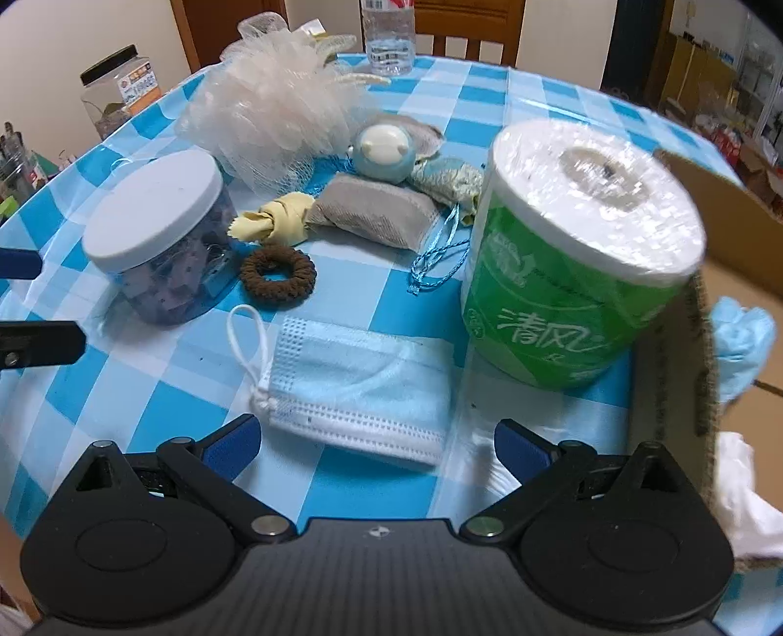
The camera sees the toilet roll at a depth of 0.099 meters.
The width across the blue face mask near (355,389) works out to 0.050 meters.
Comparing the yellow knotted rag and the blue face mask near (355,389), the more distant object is the yellow knotted rag.
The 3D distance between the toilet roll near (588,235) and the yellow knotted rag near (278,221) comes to 0.183 meters.
